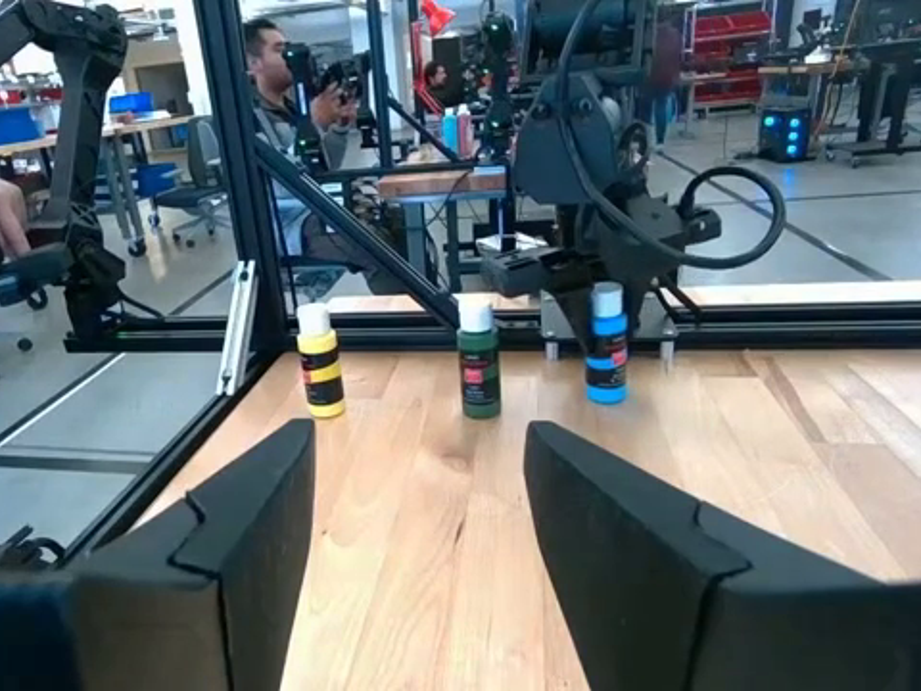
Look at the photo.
In image pixel coordinates, with x growing rightward, does the green bottle at (476, 336) have a smaller x value than the yellow bottle at (319, 338)?
A) no
B) yes
A) no
To line the yellow bottle at (319, 338) up horizontally with the green bottle at (476, 336) in the image, which way should it slide, right or left?
A) left
B) right
B) right
